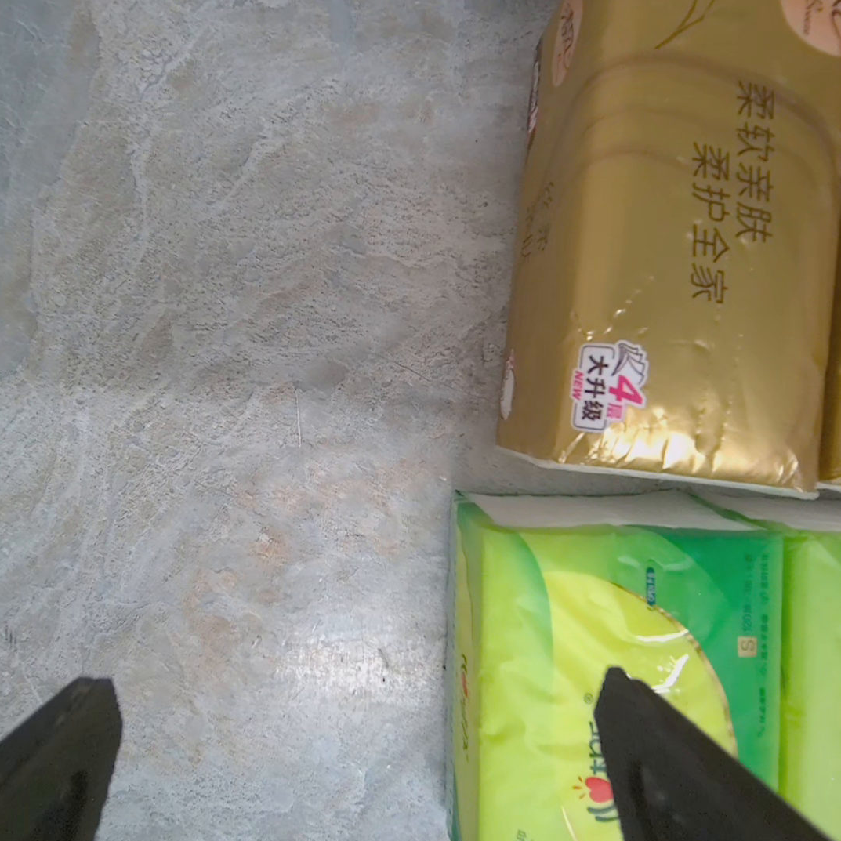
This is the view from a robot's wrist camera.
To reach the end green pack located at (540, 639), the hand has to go right.
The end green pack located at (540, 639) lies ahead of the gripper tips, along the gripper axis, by 0.049 m.
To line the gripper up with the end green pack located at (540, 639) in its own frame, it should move 0.054 m to the right and 0.047 m down.
